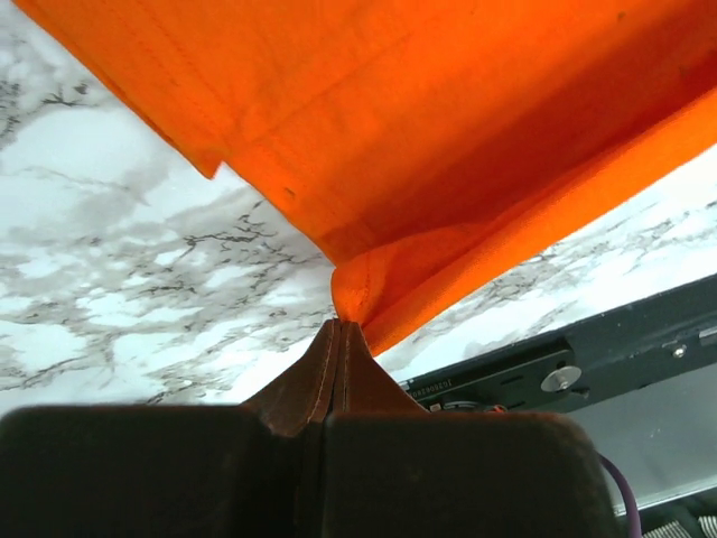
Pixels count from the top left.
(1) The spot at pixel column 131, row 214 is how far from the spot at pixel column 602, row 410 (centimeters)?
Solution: 39.3 cm
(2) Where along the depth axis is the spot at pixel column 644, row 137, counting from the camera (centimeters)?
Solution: 16.9 cm
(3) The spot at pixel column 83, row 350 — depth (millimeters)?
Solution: 212 mm
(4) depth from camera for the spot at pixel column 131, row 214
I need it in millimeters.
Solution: 167 mm
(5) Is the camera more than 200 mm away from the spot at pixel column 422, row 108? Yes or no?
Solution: No
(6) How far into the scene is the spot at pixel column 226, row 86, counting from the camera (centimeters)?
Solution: 13.6 cm
